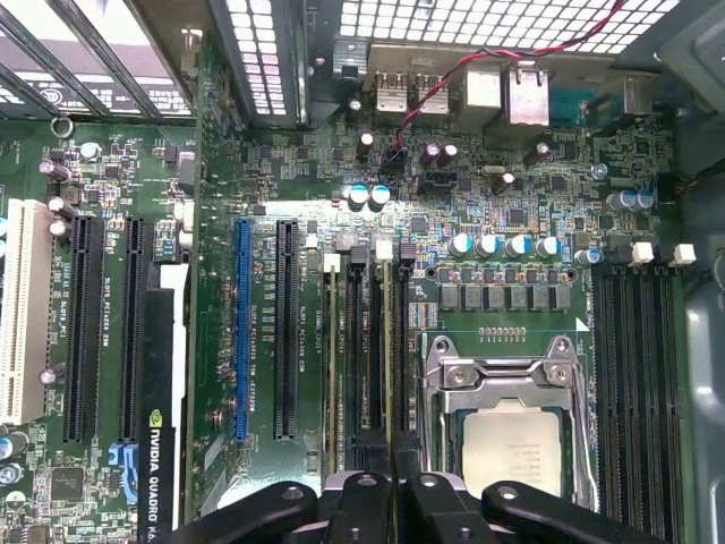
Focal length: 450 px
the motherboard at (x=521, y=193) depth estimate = 21 centimeters
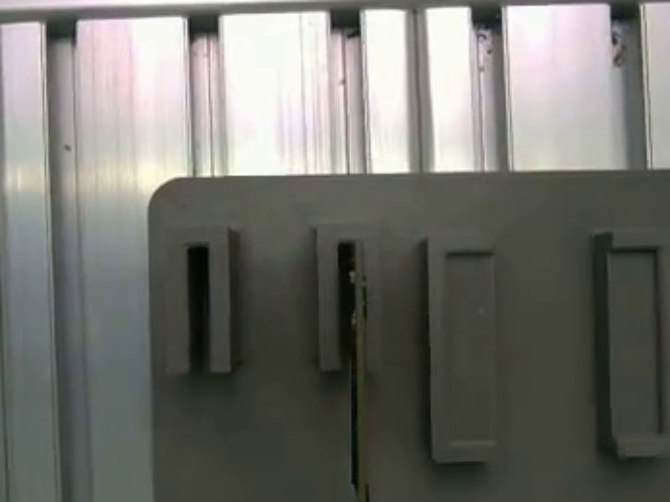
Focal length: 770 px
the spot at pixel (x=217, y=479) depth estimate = 20 centimeters
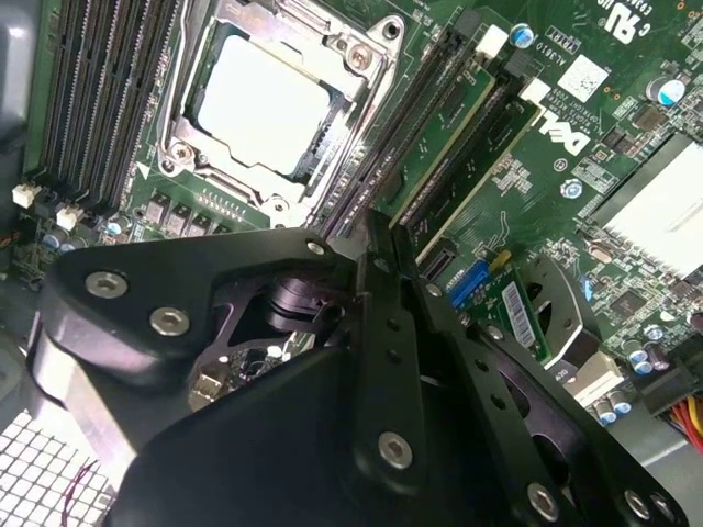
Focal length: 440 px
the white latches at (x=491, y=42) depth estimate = 13 centimeters
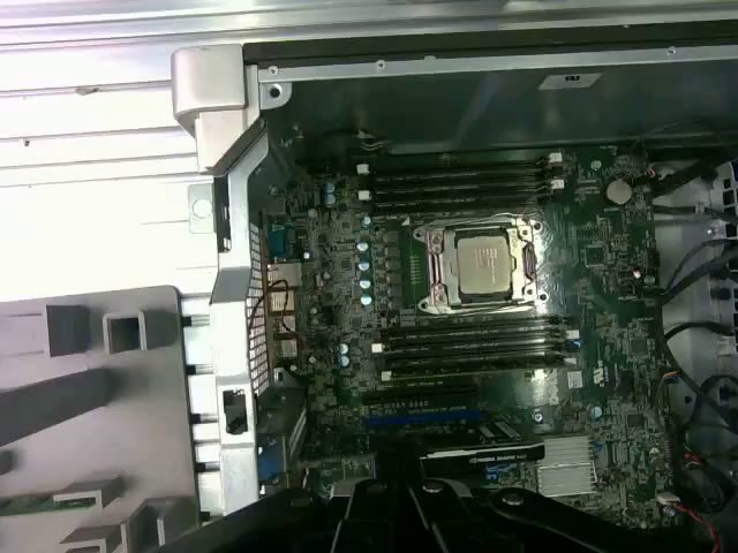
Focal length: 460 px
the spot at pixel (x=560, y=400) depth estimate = 36 centimeters
